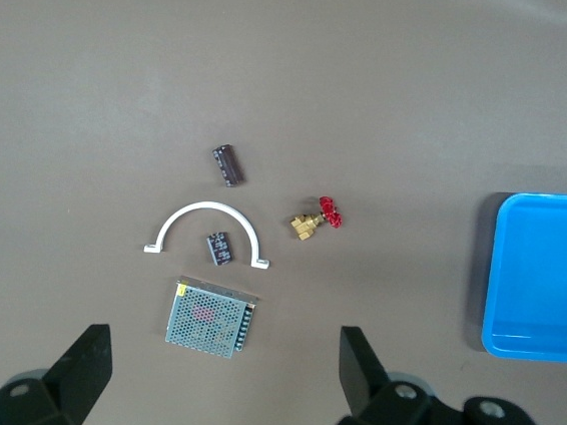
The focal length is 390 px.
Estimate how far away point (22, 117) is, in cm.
62.2
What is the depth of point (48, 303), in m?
0.66
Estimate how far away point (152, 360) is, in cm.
66.2
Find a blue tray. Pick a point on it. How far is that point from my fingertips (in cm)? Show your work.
Where the fingertips would meet: at (225, 347), depth ≈ 16.4 cm
Blue tray: at (525, 309), depth ≈ 62.9 cm
Ahead = object depth - fingertip depth = 62.9 - 16.4 = 46.5 cm
Right of the fingertips ≈ 46.1 cm
Down from the fingertips ≈ 11.5 cm
Total distance = √(ahead² + right² + down²) = √(46.5² + 46.1² + 11.5²) = 66.5 cm
